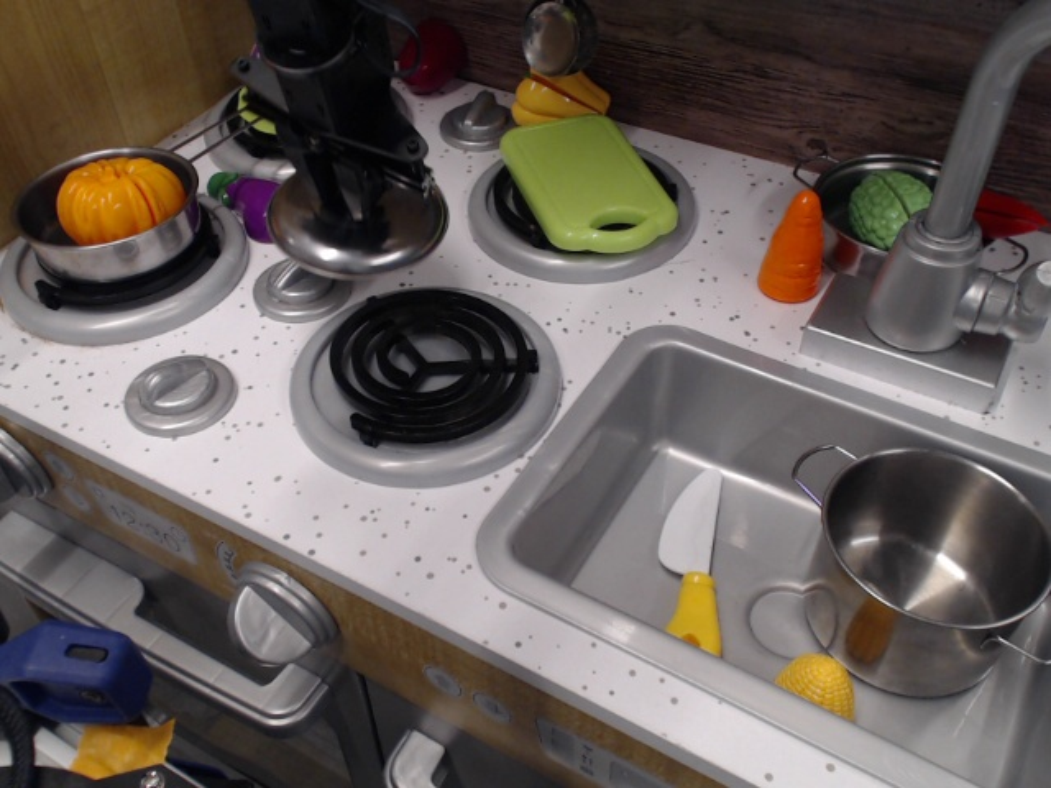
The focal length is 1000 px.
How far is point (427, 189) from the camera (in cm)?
44.4
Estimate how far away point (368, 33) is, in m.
0.412
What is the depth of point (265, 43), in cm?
39.3
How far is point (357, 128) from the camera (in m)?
0.433
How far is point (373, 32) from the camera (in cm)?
41.5
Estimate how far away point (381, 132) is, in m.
0.431
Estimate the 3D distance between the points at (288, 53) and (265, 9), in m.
0.021
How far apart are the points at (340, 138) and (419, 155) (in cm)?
3.6
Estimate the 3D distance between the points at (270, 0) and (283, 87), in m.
0.050
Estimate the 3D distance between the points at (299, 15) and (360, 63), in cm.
4.5
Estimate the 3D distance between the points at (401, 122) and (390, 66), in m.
0.027
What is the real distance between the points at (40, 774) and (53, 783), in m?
0.005
